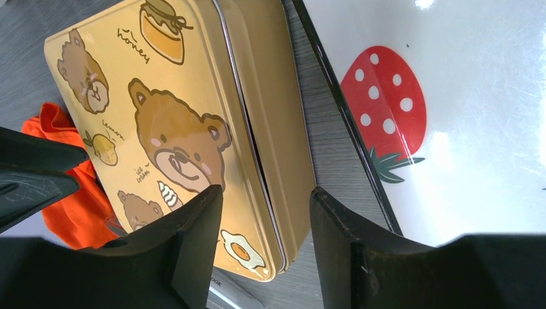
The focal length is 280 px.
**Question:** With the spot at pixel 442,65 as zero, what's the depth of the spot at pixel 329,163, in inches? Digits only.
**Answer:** 2.5

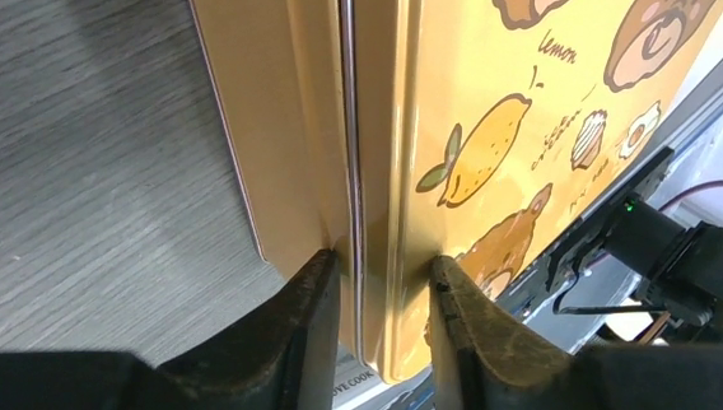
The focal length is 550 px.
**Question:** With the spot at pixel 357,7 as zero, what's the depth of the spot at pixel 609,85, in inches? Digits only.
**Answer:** 3.1

